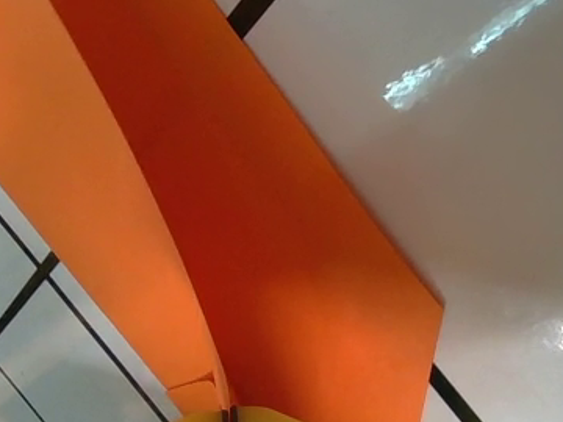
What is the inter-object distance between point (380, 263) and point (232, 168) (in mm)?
30

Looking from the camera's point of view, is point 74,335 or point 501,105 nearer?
point 501,105

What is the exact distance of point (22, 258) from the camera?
0.18m

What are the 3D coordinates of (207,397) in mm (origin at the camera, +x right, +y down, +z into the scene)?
(-19, 47, 155)

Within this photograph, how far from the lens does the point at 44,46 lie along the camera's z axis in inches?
4.70

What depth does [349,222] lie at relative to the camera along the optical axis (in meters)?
0.10

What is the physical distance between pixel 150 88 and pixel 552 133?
65 millimetres

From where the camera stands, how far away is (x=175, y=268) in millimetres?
131

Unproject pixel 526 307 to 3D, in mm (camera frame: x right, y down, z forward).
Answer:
(34, 14, 91)

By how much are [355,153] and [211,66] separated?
2.7 cm

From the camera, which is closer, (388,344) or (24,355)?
(388,344)

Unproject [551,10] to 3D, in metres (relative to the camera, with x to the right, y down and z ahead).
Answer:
(0.029, -0.022, 0.070)

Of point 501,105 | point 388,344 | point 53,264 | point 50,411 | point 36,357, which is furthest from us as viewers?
point 50,411

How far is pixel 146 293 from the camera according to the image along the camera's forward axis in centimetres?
14.5

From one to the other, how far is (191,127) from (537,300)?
61 millimetres

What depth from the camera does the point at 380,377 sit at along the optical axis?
0.362 feet

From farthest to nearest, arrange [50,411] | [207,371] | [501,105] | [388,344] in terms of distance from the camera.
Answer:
1. [50,411]
2. [207,371]
3. [388,344]
4. [501,105]

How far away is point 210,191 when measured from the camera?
113 mm

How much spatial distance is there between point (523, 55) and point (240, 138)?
46 millimetres

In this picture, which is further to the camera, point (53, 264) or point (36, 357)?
point (36, 357)

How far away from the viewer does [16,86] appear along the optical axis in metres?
0.13

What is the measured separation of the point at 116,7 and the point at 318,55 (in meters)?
0.04

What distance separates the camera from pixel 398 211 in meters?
0.10
